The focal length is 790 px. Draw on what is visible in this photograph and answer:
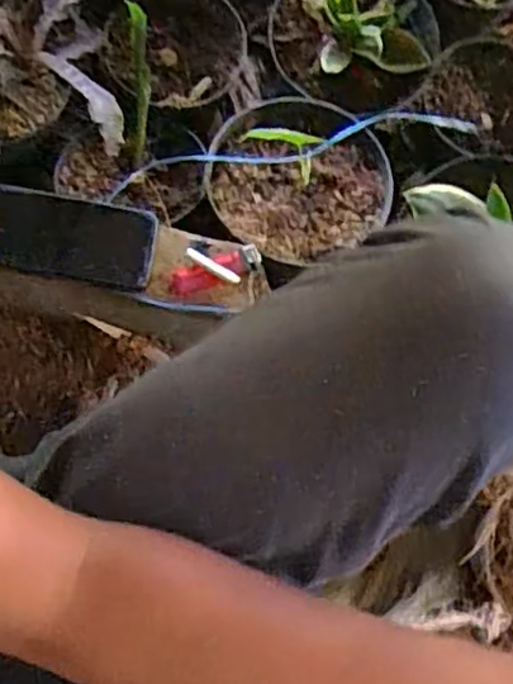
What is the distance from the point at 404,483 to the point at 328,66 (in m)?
0.588

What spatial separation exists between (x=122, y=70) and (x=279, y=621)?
2.071ft

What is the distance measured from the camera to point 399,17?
33.52 inches

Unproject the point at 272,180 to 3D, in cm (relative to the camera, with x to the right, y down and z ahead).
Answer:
(1.6, -16.4, 80.8)

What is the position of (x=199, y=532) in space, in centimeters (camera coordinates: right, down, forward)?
(-2.8, 9.2, 38.0)

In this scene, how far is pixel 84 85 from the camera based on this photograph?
706 millimetres

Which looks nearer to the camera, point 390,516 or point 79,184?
point 390,516

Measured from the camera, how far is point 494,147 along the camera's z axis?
86.0cm

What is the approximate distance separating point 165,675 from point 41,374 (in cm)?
51.4

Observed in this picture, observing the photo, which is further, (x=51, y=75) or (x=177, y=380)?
(x=51, y=75)

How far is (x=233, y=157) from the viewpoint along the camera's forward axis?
2.580 feet

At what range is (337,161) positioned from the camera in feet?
2.672

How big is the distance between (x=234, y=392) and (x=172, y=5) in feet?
1.947

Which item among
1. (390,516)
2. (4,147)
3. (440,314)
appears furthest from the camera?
(4,147)

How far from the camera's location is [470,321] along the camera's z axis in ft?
1.083

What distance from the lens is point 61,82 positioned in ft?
2.514

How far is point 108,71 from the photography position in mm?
793

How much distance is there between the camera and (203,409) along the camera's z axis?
0.387 m

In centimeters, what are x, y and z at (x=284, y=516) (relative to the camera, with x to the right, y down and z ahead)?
(1.3, 8.2, 37.3)

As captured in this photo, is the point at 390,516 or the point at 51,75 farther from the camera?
the point at 51,75

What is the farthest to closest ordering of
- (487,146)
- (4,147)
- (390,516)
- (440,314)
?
1. (487,146)
2. (4,147)
3. (390,516)
4. (440,314)

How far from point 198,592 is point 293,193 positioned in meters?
0.528

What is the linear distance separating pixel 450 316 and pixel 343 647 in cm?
15.7
